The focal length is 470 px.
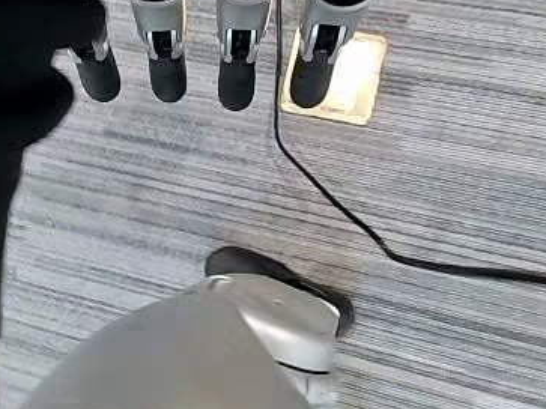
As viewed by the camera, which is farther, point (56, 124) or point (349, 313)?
point (349, 313)

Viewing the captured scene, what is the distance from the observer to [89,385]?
13.0cm

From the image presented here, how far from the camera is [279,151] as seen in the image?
0.546 meters

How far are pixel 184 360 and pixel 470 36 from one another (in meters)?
0.516

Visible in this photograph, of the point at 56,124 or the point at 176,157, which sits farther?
the point at 176,157

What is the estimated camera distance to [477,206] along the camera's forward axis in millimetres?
556

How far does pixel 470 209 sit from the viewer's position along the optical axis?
55.6 centimetres

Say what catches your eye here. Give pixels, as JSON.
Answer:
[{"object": "pale square floor plate", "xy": [343, 78]}]

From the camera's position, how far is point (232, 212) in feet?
1.775

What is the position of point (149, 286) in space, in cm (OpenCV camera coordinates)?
(-14.4, 9.6, 53.7)

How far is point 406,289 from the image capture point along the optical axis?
55.6 cm

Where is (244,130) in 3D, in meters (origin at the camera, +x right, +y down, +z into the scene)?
(-0.033, -0.085, 0.543)

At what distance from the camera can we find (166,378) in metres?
0.144

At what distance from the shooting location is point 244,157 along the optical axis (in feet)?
1.779

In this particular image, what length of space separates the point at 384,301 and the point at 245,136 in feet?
0.796

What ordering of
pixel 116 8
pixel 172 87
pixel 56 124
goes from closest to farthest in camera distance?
1. pixel 56 124
2. pixel 172 87
3. pixel 116 8

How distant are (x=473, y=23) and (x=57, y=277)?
55.1cm

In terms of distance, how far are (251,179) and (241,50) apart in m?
0.371
